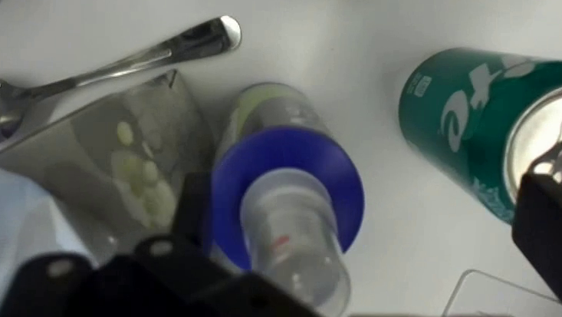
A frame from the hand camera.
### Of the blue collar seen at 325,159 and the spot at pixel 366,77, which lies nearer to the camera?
the blue collar seen at 325,159

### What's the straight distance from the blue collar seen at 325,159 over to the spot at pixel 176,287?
about 8.5 cm

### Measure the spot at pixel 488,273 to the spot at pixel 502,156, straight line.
about 16.8 cm

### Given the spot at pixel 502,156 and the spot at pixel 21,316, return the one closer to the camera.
the spot at pixel 21,316

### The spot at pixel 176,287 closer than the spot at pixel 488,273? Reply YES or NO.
YES

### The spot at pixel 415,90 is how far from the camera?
about 28.7 cm

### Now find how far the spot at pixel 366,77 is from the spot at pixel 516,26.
about 8.6 cm

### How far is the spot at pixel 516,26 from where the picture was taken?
about 31.0 cm

